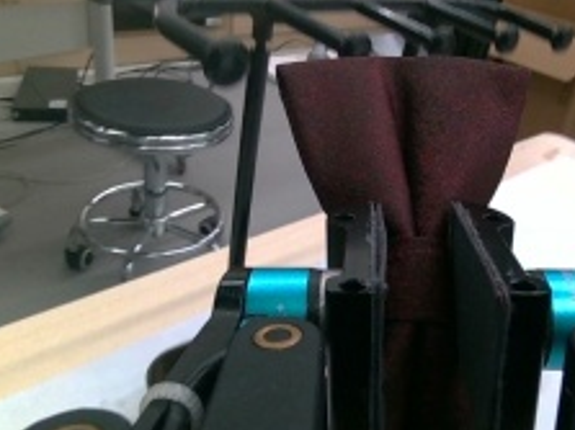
(1) How far away from the viewer does point column 558, row 1 sit, in m? Format: JSON
Solution: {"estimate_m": 2.026}
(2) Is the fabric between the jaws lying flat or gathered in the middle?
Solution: It is gathered in the middle and flares out at the top.
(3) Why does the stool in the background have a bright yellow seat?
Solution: The stool's seat is actually black, not yellow.
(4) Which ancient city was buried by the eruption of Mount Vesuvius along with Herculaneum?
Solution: Pompeii
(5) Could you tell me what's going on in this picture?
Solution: A black gripper with turquoise parts is at a dark red bow-shaped piece of fabric near a black rack on a table, with a round stool on the floor behind.
(6) I want to know how far point column 413, row 199 is from the camera. [m] Format: JSON
Solution: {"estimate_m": 0.110}
(7) Tell me how far into the scene the dark red cloth at column 400, row 148 sits, measured from the camera. [m] Format: JSON
Solution: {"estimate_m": 0.113}
(8) Estimate the distance between the camera and point column 189, row 230. [m] Format: JSON
Solution: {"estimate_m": 1.446}
